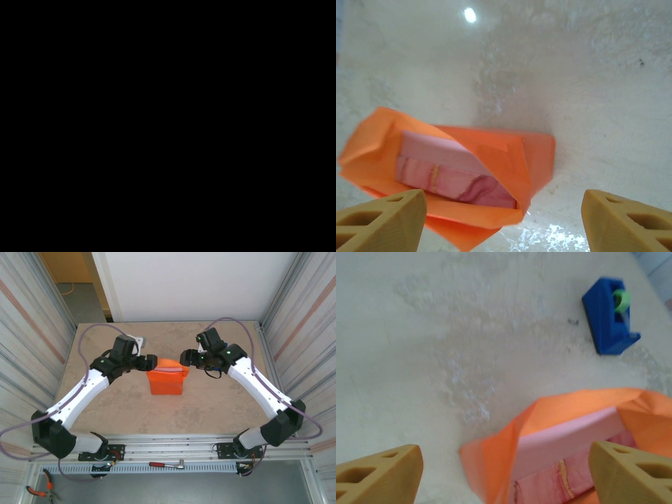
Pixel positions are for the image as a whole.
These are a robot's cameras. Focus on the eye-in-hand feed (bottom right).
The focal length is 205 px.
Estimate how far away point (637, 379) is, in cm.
44.1
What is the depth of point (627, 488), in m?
0.067
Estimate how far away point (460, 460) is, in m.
0.296
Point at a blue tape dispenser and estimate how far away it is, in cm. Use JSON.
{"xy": [610, 315], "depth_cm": 40.2}
